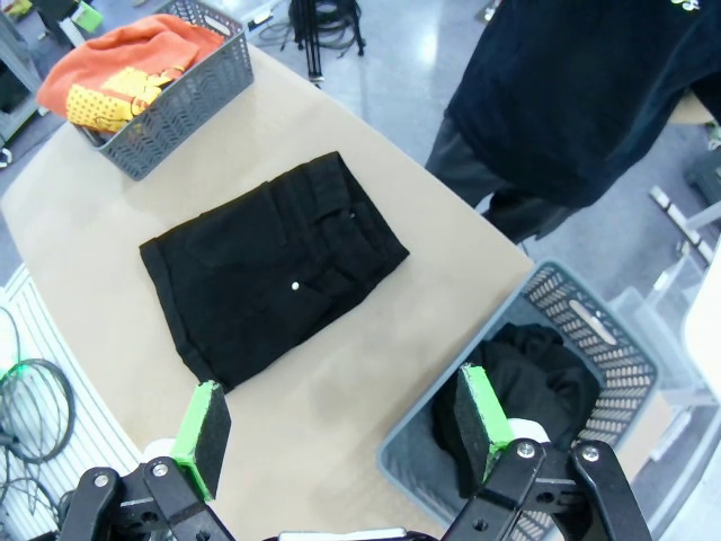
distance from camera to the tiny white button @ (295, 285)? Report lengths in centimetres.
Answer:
About 51.8 cm.
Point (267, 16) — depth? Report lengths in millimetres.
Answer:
About 1700 mm.
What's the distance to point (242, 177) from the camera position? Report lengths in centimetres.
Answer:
About 60.1 cm.
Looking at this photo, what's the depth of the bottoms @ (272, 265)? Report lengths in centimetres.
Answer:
About 52.9 cm.
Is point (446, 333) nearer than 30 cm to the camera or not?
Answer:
No.
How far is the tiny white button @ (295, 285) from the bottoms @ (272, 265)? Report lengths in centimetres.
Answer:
About 4.4 cm.
